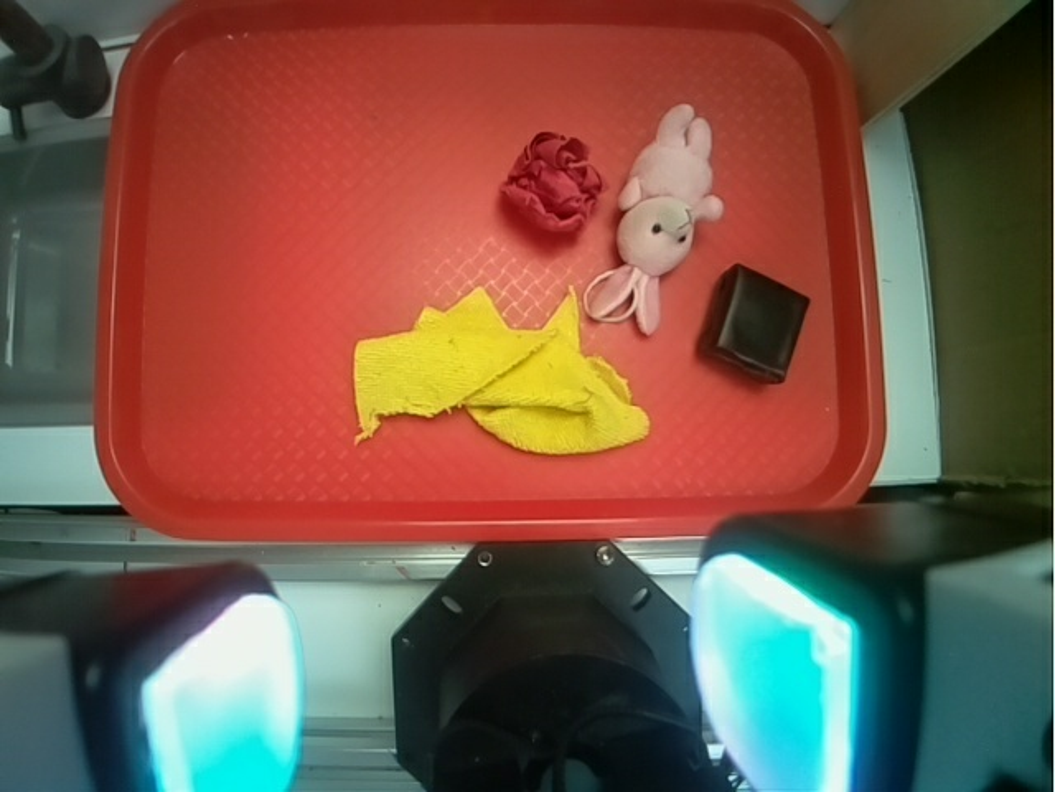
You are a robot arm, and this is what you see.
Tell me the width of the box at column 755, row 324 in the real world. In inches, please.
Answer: Just about 1.8 in.
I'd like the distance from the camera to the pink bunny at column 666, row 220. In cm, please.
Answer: Estimated at 25.4 cm.
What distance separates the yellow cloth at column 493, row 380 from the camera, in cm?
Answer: Depth: 27.0 cm.
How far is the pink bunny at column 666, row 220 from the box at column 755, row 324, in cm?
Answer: That's roughly 6.7 cm.
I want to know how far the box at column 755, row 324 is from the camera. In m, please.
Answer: Approximately 0.264 m.
